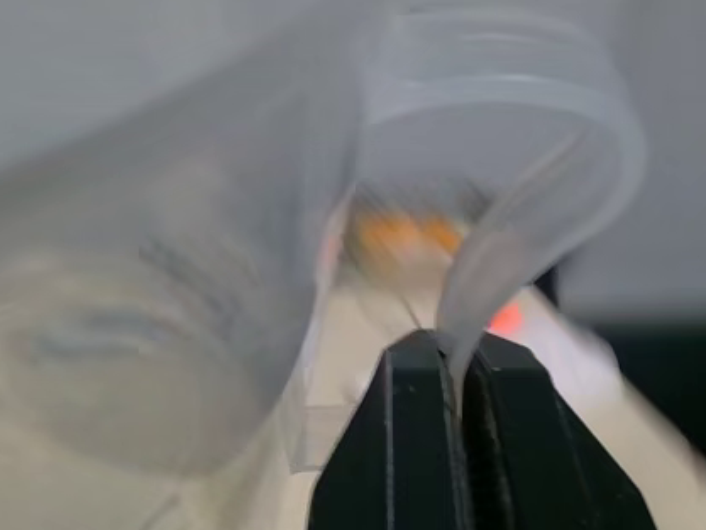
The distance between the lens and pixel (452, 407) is 0.07 m.
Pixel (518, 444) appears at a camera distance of 0.07 m.
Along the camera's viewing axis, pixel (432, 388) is 0.07 m out.
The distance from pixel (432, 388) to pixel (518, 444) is 0.01 m.
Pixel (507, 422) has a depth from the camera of 0.07 m.
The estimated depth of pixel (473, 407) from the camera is 0.08 m.
